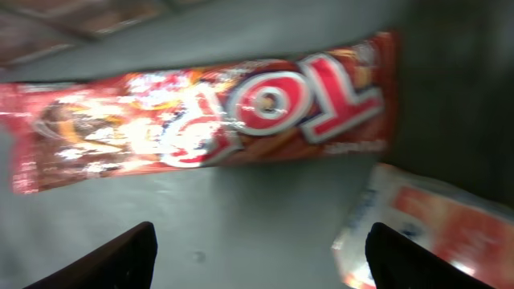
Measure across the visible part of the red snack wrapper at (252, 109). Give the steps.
True span ≈ 16.8 cm
Edge pixels: (17, 141), (395, 90)
Span in pixels = √((395 - 17)² + (141 - 90)²) = 381 px
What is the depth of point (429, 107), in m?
0.121
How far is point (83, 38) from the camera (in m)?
0.101
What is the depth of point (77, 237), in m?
0.141
